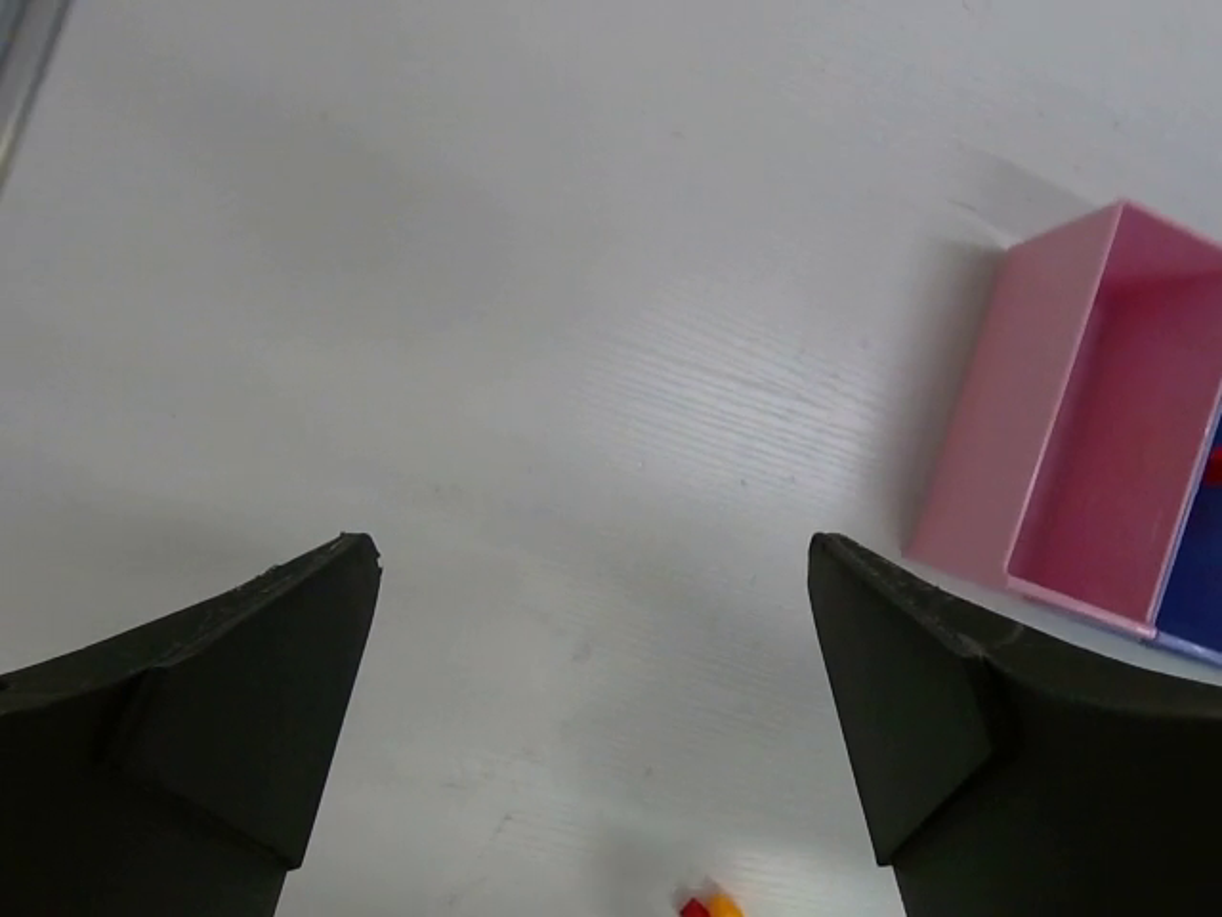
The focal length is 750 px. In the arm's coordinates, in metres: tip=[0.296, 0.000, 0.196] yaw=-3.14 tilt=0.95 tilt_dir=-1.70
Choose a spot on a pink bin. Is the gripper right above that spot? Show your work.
Pink bin: at (1066, 501)
Where the gripper would land: (526, 526)
Gap right in the picture ≈ 0.264 m
Gap up in the picture ≈ 0.010 m
Picture right, in the arm's axes = (cos(yaw), sin(yaw)) = (cos(-3.14), sin(-3.14)) = (-1.000, -0.002)
Picture up, in the arm's axes = (-sin(yaw), cos(yaw)) = (0.002, -1.000)
Move = gap right × picture right + gap up × picture up = 0.264 × (-1.000, -0.002) + 0.010 × (0.002, -1.000) = (-0.264, -0.011) m
Goal = tip + move = (0.296, 0.000) + (-0.264, -0.011) = (0.032, -0.011) m
Length of the move = √((-0.264)² + (-0.011)²) = 0.264 m
Lined up (within 0.02 m)? 0.264 ≥ 0.02, so no
